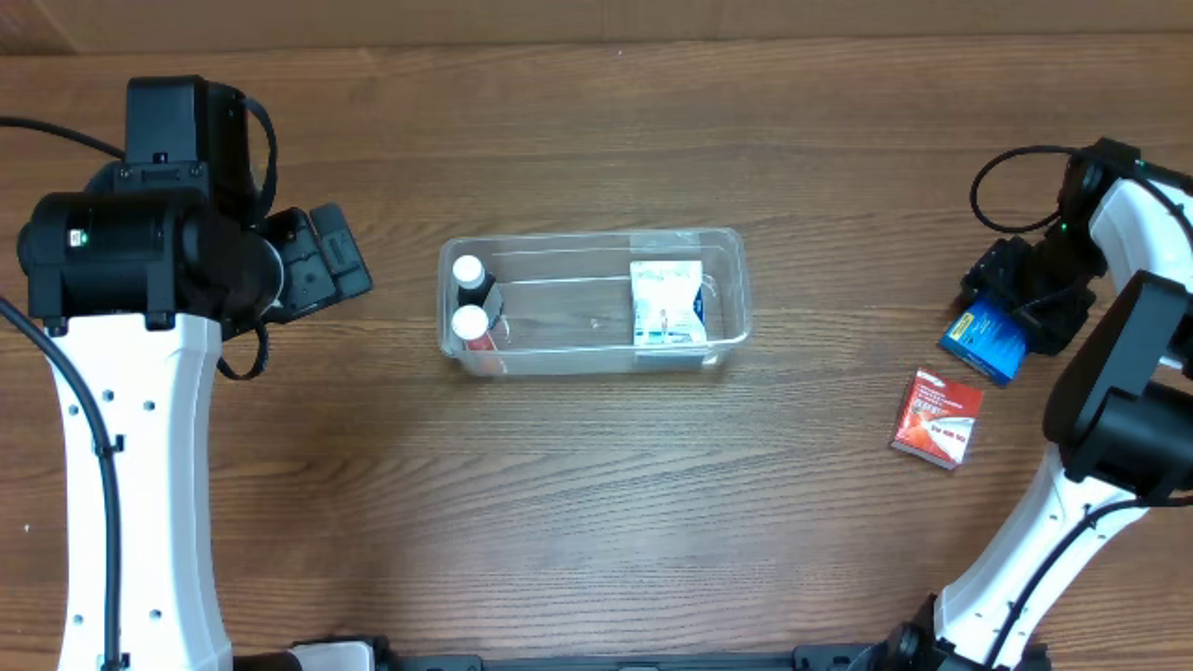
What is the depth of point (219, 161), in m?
0.47
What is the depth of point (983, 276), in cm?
86.3
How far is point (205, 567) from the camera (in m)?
0.41
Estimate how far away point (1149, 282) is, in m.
0.53
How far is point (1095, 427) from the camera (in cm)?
54.6
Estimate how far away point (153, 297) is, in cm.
38.3
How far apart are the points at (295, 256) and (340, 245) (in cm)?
3.4
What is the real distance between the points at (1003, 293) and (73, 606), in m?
0.82
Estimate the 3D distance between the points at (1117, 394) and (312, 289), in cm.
52.9
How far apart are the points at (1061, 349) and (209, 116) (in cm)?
79.4
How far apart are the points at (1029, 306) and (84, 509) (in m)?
0.82
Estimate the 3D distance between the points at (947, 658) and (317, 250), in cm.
56.8
